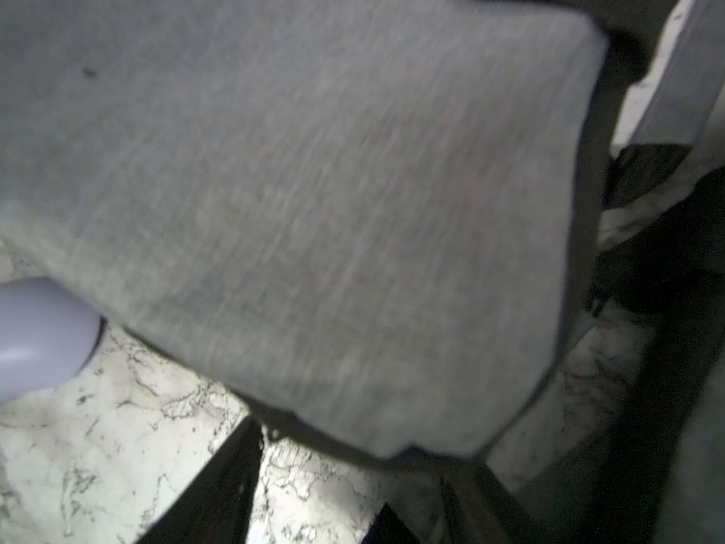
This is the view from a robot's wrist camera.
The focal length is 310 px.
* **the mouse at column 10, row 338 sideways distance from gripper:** 16.4 cm left
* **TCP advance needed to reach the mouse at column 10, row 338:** 5.3 cm
